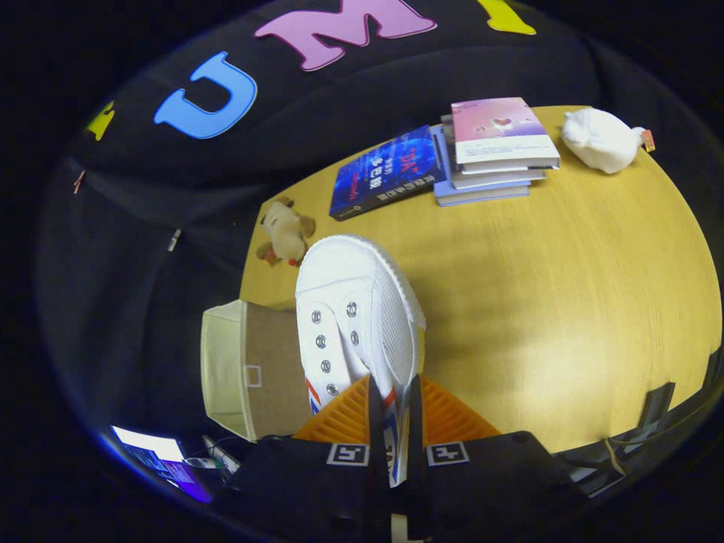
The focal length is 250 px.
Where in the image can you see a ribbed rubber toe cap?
(335,262)

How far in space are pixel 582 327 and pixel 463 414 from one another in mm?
280

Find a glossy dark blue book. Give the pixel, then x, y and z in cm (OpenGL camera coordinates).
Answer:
(385, 171), at (4.0, 23.3, -46.4)

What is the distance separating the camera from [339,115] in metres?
0.569

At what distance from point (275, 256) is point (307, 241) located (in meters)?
0.094

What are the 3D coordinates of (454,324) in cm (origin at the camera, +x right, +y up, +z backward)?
(13.5, -9.0, -33.9)

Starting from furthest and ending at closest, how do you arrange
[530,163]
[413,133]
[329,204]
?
[329,204] → [413,133] → [530,163]

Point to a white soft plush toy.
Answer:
(599, 139)

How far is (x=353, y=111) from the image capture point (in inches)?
21.80

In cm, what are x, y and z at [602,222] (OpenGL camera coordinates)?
(36.8, 9.8, -24.1)

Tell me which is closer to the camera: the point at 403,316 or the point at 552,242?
the point at 403,316

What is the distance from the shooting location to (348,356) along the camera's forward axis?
14.6cm

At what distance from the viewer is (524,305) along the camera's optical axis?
287mm

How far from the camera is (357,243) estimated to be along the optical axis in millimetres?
159

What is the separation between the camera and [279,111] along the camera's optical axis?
53.9cm

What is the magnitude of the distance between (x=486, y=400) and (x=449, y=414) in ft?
0.842

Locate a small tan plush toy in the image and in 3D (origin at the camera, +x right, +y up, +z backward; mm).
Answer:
[286, 230], at (-192, 118, -596)

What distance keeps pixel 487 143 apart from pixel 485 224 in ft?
0.526

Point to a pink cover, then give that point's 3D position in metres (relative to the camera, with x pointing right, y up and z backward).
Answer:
(496, 148), at (0.200, 0.228, -0.300)

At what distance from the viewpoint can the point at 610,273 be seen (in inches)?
8.48

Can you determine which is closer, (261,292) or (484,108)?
(484,108)

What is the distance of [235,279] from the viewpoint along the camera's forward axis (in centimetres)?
110.5

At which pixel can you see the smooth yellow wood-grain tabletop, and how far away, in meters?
[572,302], 0.244 meters
